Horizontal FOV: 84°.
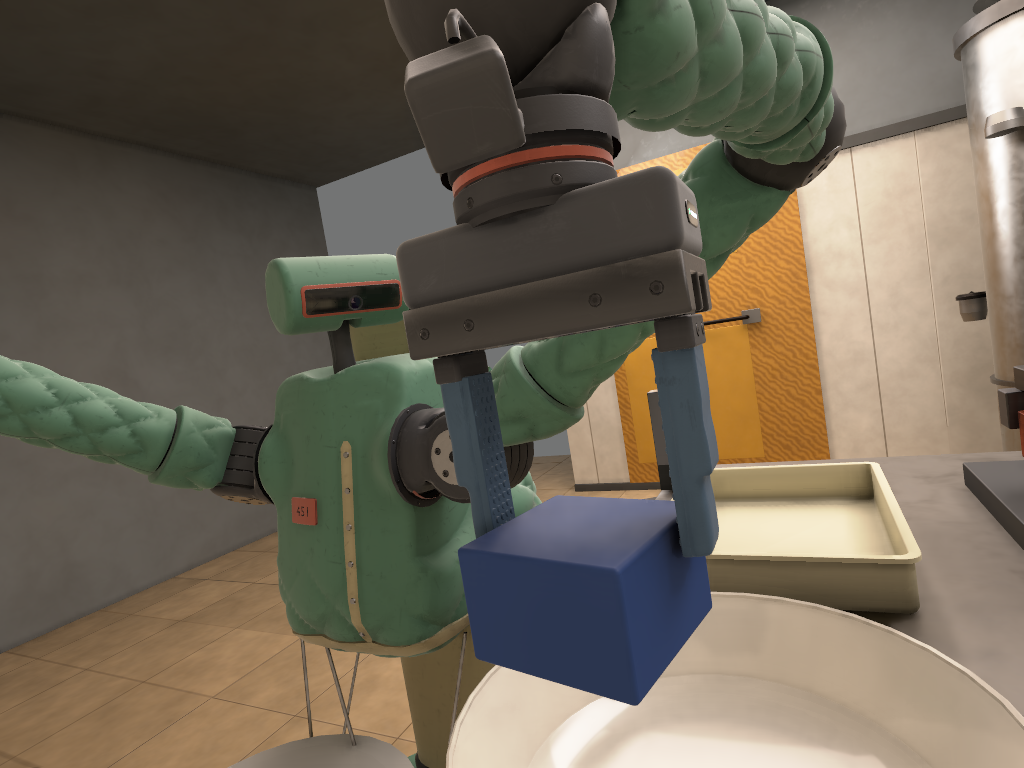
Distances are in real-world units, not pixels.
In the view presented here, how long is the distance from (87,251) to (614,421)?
3.326 m

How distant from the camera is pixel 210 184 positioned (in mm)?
4045

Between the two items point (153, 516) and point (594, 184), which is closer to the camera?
point (594, 184)

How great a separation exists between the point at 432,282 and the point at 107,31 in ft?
10.593

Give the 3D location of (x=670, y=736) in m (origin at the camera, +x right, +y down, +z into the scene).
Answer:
(0.101, 0.226, 0.366)

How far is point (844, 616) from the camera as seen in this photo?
0.358m

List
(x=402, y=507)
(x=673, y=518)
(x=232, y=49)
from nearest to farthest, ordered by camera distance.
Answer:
(x=673, y=518) < (x=402, y=507) < (x=232, y=49)

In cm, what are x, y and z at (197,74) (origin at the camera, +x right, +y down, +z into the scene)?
(-161.5, -159.0, 293.9)

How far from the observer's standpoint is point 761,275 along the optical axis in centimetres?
328.5

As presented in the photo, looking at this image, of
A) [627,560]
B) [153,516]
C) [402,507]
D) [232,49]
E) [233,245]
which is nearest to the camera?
[627,560]

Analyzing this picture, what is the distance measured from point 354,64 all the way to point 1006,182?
3022mm

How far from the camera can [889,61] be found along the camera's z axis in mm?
2912

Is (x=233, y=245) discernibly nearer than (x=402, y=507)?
No

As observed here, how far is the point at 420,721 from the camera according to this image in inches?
45.29

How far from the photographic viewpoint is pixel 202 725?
188.2 cm

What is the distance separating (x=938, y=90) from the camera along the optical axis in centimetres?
284.0

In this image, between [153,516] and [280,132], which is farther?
[280,132]

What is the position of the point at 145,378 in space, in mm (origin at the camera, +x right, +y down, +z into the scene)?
(-2242, -34, 3500)

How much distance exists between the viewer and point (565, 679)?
195 millimetres

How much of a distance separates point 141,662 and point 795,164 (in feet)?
9.717

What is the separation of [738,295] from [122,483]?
3.750 m

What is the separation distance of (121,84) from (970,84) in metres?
3.867

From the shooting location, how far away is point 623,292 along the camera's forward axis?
187 millimetres
